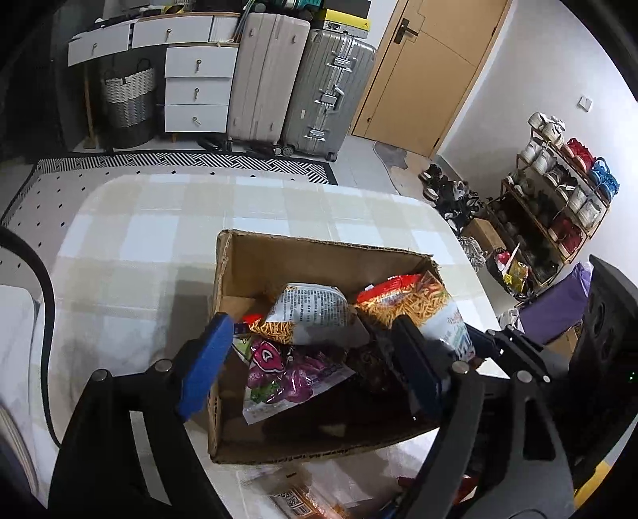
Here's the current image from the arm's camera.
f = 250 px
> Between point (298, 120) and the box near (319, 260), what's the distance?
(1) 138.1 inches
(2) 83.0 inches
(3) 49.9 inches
3
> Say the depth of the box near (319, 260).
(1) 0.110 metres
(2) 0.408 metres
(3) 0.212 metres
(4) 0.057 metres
3
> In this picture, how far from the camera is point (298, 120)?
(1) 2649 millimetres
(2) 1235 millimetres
2
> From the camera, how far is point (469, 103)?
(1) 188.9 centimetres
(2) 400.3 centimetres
1
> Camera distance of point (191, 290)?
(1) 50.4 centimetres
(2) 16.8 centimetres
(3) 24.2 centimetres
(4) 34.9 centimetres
3
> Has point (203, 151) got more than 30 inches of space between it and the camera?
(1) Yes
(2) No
1
